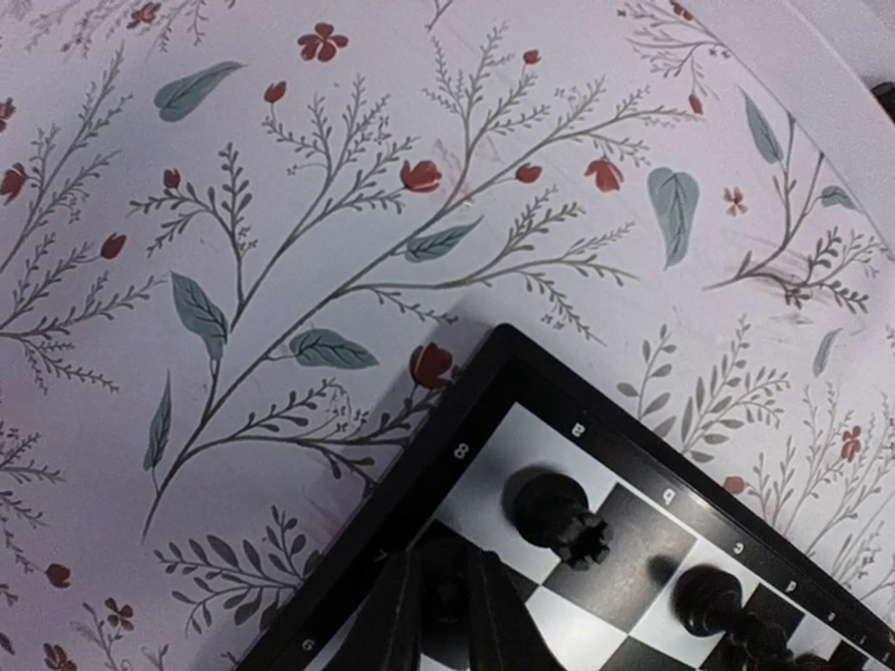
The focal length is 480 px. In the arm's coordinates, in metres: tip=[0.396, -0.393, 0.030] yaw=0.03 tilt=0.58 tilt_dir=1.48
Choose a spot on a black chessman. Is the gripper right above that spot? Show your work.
Black chessman: at (551, 516)
Going straight down, the gripper lands at: (437, 536)
Offset right in the picture ≈ 0.020 m
Offset up in the picture ≈ 0.013 m
Picture right, in the arm's axes = (cos(yaw), sin(yaw)) = (cos(0.03), sin(0.03)) = (1.000, 0.030)
Picture up, in the arm's axes = (-sin(yaw), cos(yaw)) = (-0.030, 1.000)
Move = offset right · picture right + offset up · picture up = 0.020 · (1.000, 0.030) + 0.013 · (-0.030, 1.000) = (0.020, 0.014) m
Target = tip + move = (0.396, -0.393) + (0.020, 0.014) = (0.416, -0.379) m
Length of the move = √(0.020² + 0.014²) = 0.024 m
Lined up (within 0.02 m)? 0.024 ≥ 0.02, so no
